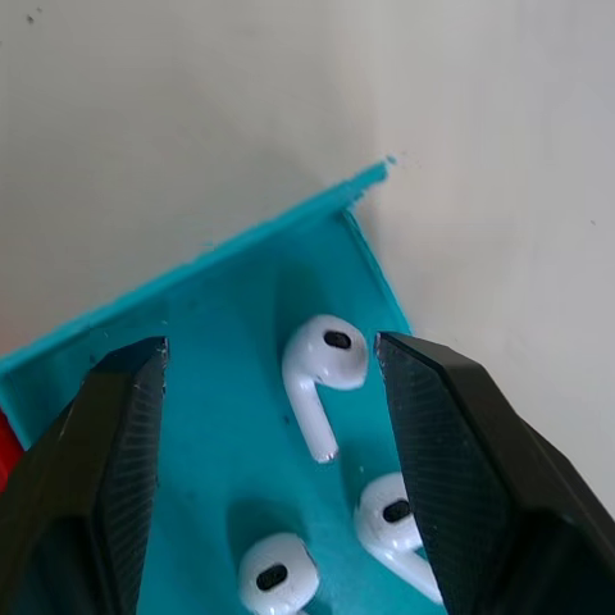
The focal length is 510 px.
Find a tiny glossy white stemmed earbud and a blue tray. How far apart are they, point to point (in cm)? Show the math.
Tiny glossy white stemmed earbud: at (277, 569), depth ≈ 11.2 cm
Blue tray: at (241, 479), depth ≈ 12.5 cm
Gap across the image ≈ 1.8 cm
Depth gap = 12.5 - 11.2 = 1.3 cm
Distance = √(gap across the image² + depth gap²) = √(1.8² + 1.3²) = 2.2 cm
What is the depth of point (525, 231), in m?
0.141
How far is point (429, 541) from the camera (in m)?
0.081
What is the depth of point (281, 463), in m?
0.126
